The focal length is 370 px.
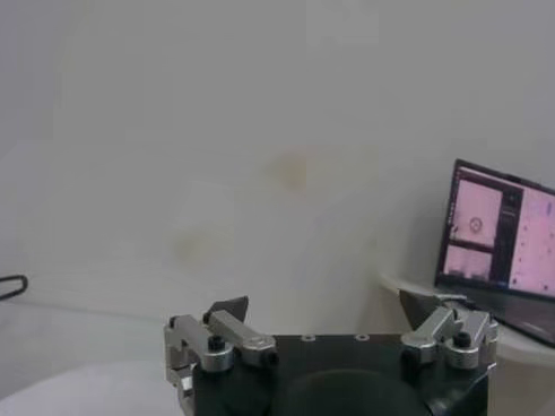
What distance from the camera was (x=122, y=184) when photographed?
0.667 metres

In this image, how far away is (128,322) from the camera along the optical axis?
0.645m

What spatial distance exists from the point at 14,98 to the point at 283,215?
48.1 centimetres

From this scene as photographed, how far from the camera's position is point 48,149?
64.7 cm

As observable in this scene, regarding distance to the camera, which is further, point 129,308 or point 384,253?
point 384,253

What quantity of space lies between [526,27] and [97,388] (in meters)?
1.043

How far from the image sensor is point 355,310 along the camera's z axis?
75.5 cm

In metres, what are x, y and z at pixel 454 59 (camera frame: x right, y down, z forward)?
(0.381, -0.319, 0.770)

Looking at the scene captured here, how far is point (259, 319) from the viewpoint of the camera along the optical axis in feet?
2.358

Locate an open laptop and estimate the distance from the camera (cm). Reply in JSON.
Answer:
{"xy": [512, 231], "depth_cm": 73.9}

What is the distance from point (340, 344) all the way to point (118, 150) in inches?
23.92

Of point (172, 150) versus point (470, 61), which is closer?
point (172, 150)

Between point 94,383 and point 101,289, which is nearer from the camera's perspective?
point 94,383

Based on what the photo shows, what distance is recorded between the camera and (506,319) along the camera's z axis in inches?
20.31

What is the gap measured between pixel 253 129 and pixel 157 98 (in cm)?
17.3

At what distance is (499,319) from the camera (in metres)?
0.523

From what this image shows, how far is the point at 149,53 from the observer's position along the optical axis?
0.663m

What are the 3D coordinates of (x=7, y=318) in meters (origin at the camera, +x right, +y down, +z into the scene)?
(-0.399, 0.164, 0.580)
